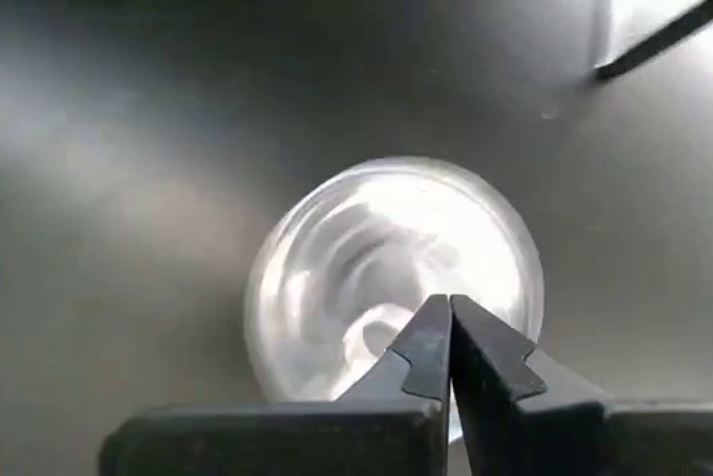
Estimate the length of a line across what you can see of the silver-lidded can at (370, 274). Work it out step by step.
True span ≈ 11.0 cm
Edges: (246, 311), (526, 229)
Apparent span = √((526 − 246)² + (311 − 229)²) = 292 px
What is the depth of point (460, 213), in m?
0.139
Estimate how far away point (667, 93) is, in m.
0.187
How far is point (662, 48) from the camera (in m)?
0.139
